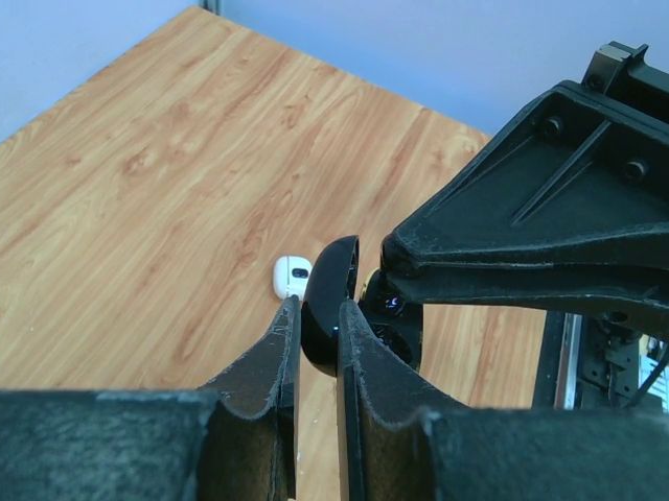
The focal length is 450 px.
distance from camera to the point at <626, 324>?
16.1cm.
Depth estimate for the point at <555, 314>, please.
58.0cm.
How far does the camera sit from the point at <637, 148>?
14.3cm.
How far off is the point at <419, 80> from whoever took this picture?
78.3cm.
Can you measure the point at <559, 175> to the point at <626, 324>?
6.2cm.
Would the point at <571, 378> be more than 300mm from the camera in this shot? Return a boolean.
True
